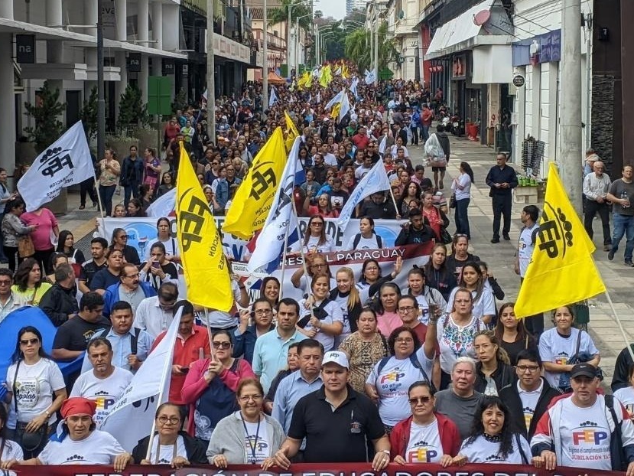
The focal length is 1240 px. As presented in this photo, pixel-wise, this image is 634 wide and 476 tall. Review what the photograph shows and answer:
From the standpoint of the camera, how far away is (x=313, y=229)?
576 inches

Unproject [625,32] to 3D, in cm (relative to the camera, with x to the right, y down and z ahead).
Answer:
(613, -407, 2443)

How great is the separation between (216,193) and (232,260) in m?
5.04

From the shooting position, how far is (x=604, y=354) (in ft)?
43.7

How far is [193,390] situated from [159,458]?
1.15m

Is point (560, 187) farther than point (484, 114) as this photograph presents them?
No

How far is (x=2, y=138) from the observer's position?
26504mm

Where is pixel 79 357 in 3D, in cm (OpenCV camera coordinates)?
(-183, 92, 959)

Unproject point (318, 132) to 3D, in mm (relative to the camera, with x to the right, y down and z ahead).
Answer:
(48, -3277, 38288)

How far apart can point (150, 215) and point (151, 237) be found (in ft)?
3.48

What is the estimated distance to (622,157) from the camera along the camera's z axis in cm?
2580

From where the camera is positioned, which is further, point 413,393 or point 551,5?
point 551,5

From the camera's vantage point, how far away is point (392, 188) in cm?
1967

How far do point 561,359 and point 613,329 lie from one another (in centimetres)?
590

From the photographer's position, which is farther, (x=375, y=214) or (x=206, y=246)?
(x=375, y=214)

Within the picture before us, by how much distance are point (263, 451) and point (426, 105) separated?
151 ft

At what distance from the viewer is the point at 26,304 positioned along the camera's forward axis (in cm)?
1096

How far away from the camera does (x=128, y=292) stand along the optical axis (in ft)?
37.1

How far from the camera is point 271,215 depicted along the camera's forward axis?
12.1 metres

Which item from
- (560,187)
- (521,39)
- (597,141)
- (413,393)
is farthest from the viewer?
(521,39)

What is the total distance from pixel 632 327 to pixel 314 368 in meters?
7.73

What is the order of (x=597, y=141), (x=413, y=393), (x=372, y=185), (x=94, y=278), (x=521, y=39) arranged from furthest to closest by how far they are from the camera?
(x=521, y=39) → (x=597, y=141) → (x=372, y=185) → (x=94, y=278) → (x=413, y=393)

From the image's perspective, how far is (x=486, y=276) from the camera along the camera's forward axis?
36.6ft
